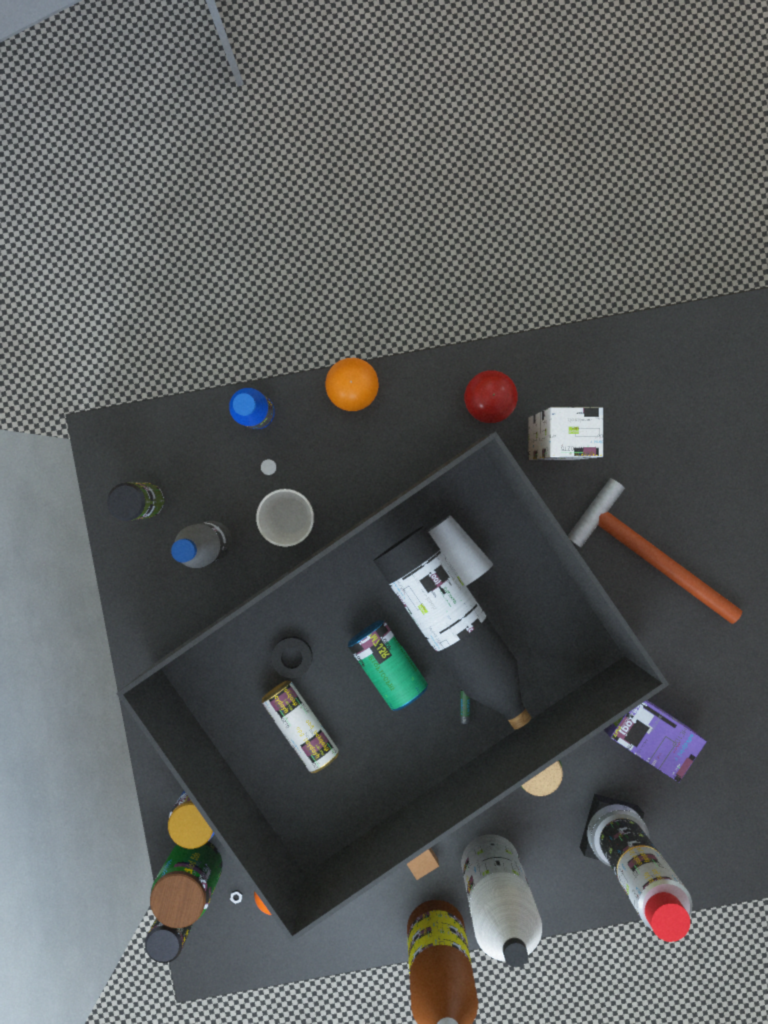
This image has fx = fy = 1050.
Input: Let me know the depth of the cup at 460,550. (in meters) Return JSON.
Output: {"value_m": 1.51}
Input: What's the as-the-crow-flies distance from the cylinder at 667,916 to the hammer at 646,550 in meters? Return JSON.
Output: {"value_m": 0.53}
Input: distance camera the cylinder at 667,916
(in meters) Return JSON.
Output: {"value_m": 1.24}
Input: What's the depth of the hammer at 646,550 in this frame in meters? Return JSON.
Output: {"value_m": 1.55}
